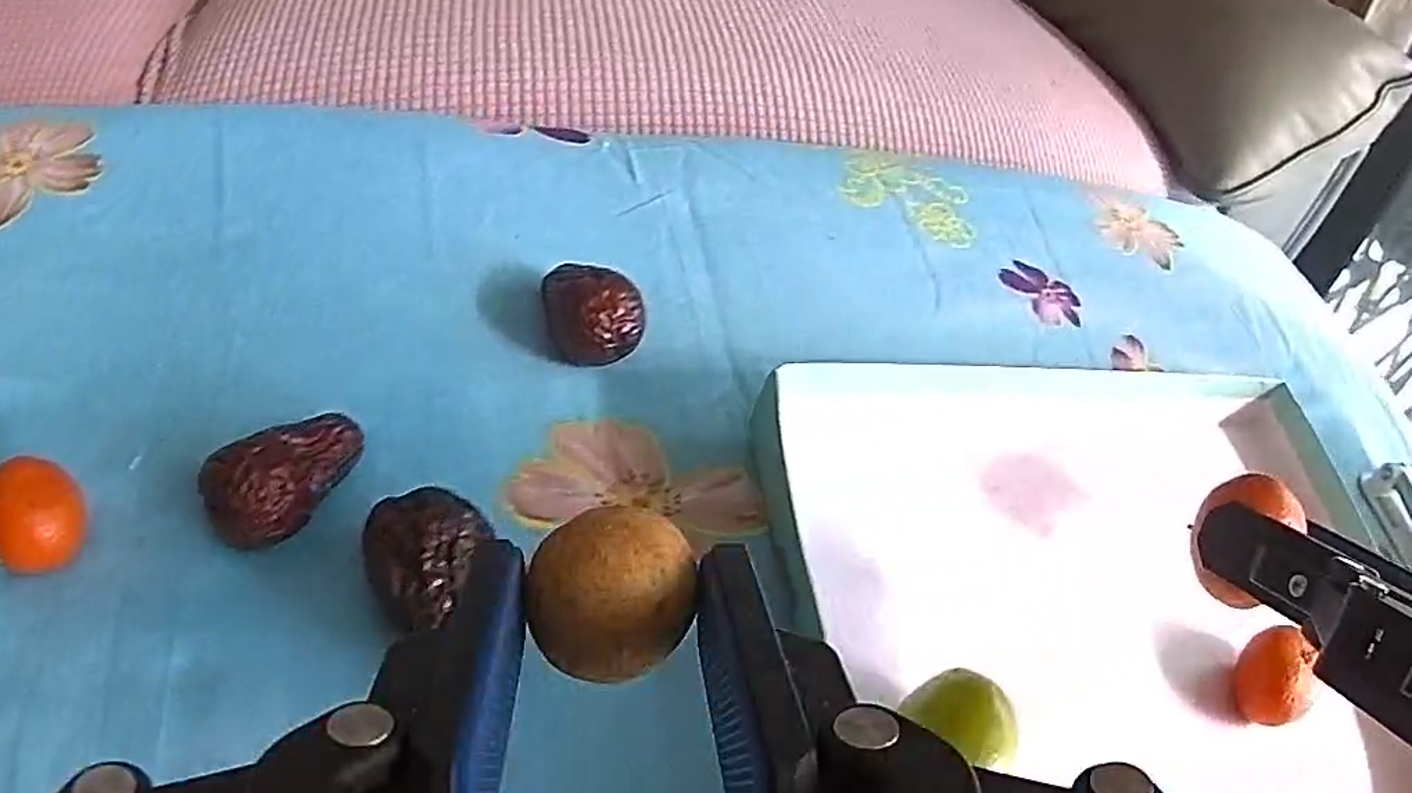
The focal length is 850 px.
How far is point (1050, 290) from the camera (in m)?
0.384
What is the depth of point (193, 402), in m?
0.261
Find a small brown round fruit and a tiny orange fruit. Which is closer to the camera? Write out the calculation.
Small brown round fruit: at (613, 574), depth ≈ 11.3 cm
Tiny orange fruit: at (28, 499), depth ≈ 20.1 cm
Comparison: 11.3 < 20.1
Answer: small brown round fruit
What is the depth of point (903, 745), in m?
0.075
